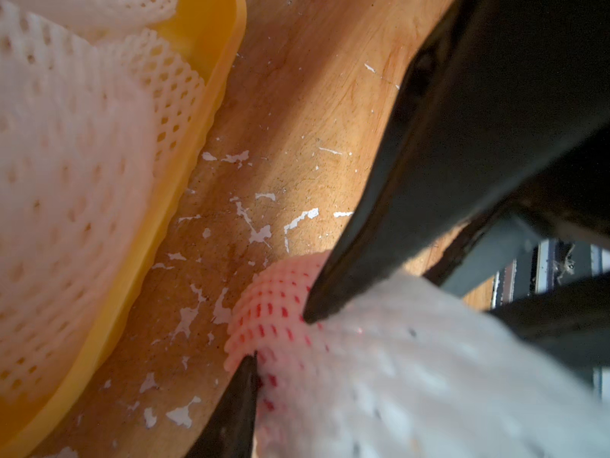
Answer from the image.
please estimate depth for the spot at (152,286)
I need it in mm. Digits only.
163
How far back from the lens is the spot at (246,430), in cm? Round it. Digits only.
7
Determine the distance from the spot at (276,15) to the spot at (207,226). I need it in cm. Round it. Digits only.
23
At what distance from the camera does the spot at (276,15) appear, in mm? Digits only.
264
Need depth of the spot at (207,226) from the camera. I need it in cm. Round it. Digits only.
19
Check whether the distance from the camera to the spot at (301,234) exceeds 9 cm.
yes
